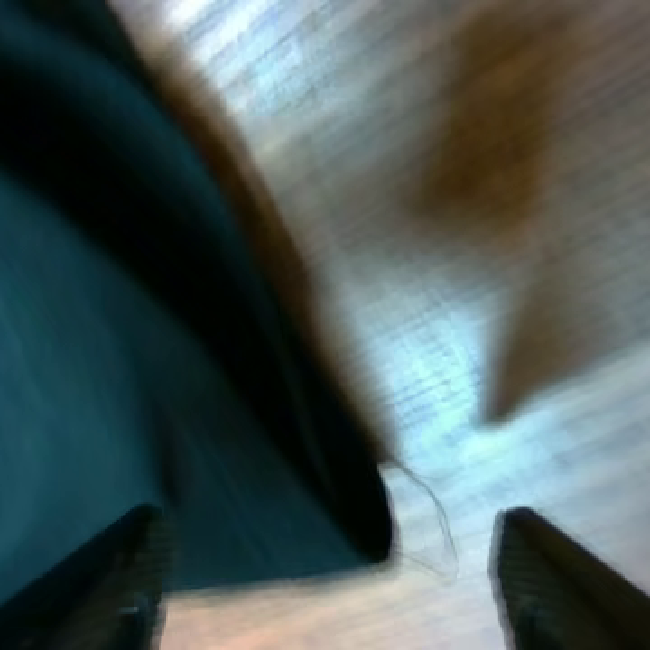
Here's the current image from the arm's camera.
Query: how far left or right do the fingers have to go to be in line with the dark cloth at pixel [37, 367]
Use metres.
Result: left 0.055
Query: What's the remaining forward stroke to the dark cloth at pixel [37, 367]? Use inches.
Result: 0.9
